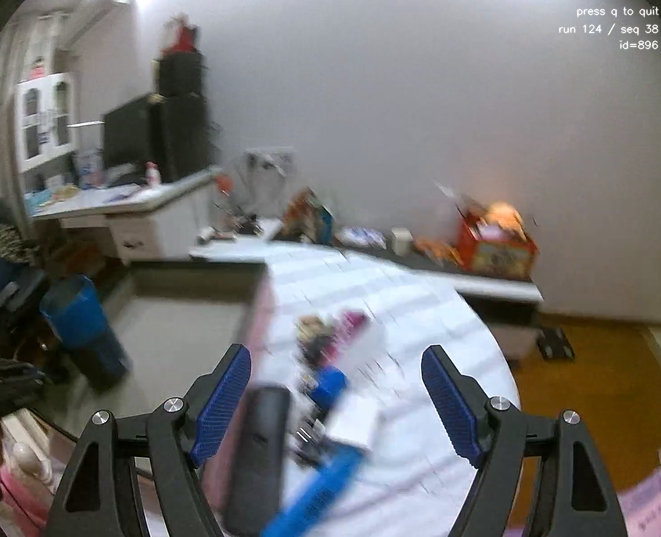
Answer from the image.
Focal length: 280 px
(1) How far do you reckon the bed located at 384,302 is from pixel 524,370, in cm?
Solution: 109.0
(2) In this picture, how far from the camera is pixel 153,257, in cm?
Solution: 91.6
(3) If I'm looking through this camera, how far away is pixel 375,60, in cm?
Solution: 84.5
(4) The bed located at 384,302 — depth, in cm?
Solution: 37.0
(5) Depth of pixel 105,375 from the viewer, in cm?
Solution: 20.6
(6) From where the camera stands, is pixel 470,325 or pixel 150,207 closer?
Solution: pixel 470,325
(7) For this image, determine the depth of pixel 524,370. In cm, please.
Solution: 97.5
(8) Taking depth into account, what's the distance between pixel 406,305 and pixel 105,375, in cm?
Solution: 38.3
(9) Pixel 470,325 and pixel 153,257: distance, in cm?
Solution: 105.4
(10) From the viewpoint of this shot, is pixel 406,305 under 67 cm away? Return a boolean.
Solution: true
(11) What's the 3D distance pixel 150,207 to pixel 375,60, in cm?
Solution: 99.8
